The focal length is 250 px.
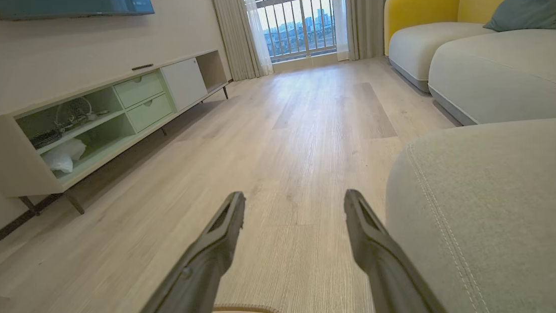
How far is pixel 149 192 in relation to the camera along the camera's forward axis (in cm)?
124.6

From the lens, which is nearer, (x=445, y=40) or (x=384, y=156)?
(x=384, y=156)

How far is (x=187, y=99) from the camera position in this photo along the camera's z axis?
1985mm

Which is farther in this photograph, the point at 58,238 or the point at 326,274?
the point at 58,238

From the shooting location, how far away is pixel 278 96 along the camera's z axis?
2.383m

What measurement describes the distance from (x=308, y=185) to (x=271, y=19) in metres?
3.171

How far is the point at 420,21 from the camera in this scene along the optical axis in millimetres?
2314

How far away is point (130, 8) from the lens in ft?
5.958

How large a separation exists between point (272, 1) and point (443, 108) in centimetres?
284.9

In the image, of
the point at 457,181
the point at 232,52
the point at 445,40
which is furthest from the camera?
the point at 232,52

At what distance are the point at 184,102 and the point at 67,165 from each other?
37.51 inches

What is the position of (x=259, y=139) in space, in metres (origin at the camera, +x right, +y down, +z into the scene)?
(-0.114, -0.102, 1.542)

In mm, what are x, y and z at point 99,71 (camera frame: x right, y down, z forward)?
(-1144, -547, 1639)

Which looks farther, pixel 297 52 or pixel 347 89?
pixel 297 52

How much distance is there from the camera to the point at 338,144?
49.85 inches

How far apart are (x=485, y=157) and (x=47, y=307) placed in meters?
1.156

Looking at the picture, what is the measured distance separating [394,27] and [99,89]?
2.531 meters

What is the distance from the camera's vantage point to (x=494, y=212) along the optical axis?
249 mm

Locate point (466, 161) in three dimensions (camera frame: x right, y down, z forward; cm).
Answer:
(26.1, 0.7, 33.1)

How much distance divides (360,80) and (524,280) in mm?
2305

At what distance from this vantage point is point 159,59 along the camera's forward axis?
221.1 cm

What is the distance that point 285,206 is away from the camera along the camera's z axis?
0.913 meters

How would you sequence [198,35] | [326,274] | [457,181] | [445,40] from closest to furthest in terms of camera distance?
[457,181] → [326,274] → [445,40] → [198,35]
